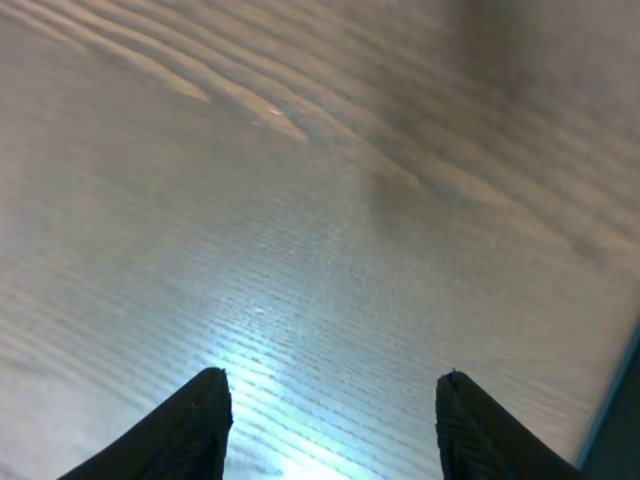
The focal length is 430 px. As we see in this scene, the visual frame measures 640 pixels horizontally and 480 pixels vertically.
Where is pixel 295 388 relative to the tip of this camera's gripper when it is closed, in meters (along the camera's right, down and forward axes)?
(-0.017, 0.052, 0.156)

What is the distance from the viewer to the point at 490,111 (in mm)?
242

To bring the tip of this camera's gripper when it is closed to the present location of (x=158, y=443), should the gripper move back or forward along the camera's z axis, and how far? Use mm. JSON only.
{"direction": "back", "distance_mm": 32}

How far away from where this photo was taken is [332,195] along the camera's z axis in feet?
0.81

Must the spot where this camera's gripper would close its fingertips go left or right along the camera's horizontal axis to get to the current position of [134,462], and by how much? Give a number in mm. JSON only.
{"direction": "left", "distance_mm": 28}

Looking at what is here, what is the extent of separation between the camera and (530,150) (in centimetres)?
24.0

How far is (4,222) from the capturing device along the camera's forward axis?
0.26 m

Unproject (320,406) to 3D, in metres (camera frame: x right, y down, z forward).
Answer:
(0.001, 0.096, 0.251)

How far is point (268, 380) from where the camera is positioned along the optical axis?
0.828 feet

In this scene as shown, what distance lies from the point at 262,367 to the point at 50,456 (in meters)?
0.14

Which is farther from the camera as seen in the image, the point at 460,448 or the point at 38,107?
the point at 38,107

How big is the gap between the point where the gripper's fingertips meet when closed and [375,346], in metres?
0.16

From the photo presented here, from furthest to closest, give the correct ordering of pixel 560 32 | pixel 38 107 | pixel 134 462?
pixel 38 107 > pixel 560 32 > pixel 134 462

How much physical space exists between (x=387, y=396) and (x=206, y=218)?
0.15 m

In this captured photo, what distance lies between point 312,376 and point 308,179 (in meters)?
0.11

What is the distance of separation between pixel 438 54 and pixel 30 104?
24.1 cm

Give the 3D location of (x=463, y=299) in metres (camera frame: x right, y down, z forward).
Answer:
(0.082, 0.034, 0.244)

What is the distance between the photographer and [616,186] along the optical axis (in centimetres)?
23.7

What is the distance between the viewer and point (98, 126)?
258 millimetres

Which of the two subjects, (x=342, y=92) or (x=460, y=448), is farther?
(x=342, y=92)

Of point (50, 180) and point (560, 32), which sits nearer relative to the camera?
point (560, 32)

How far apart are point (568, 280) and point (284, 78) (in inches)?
7.84

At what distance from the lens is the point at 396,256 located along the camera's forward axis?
246 mm

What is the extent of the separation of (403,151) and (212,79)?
118 millimetres

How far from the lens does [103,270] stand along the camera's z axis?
0.26 meters

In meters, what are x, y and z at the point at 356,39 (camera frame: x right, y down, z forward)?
(0.021, -0.115, 0.247)

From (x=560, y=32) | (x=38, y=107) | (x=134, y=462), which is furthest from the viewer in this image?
(x=38, y=107)
